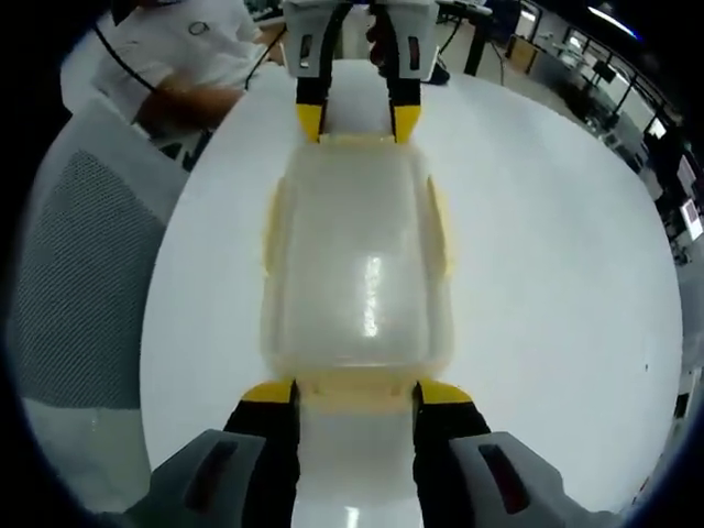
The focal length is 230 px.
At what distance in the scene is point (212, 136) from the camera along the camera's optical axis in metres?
0.200

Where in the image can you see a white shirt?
[176, 66]

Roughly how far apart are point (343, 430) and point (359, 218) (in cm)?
13.4

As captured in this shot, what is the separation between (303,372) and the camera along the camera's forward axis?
0.115 meters

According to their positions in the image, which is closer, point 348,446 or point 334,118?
point 348,446

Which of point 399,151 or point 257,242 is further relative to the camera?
point 399,151

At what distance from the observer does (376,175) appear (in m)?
0.169

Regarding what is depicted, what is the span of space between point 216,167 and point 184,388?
7.67 inches

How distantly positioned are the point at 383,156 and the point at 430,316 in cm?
13.2

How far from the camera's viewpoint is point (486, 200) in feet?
0.535

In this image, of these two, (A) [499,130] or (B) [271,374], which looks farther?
(A) [499,130]

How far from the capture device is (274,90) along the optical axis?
23.0 centimetres

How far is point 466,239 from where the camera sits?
151 mm

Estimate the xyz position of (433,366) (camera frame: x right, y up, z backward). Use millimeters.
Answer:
(44, -55, -120)

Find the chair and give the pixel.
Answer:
[77,286]

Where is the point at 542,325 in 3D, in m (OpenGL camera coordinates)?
(0.139, -0.040, -0.128)

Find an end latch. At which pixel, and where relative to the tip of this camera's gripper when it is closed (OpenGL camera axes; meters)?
(355,387), offset (-0.011, -0.006, 0.016)

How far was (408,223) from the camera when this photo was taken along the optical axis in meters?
0.154

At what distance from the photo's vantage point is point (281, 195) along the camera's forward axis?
160mm

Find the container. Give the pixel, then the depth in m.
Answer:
[358,264], 0.136 m

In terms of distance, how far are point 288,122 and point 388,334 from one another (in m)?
0.221
